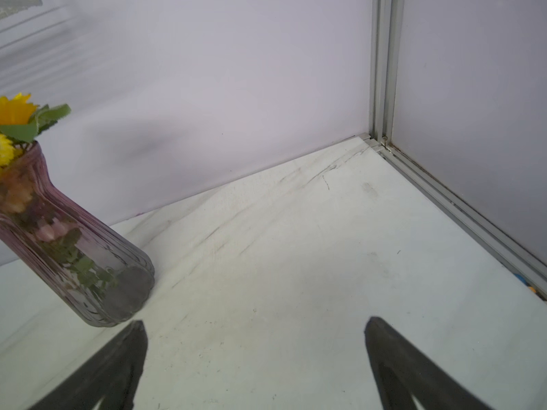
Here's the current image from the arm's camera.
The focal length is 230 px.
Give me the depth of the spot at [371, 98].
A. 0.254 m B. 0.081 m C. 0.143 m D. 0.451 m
D. 0.451 m
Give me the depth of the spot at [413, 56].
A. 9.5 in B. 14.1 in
B. 14.1 in
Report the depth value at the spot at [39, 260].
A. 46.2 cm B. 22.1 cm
B. 22.1 cm
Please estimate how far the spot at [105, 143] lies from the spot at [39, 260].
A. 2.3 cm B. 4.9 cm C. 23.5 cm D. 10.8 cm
C. 23.5 cm
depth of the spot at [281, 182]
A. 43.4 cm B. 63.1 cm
A. 43.4 cm
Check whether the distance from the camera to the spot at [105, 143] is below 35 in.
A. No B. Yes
B. Yes
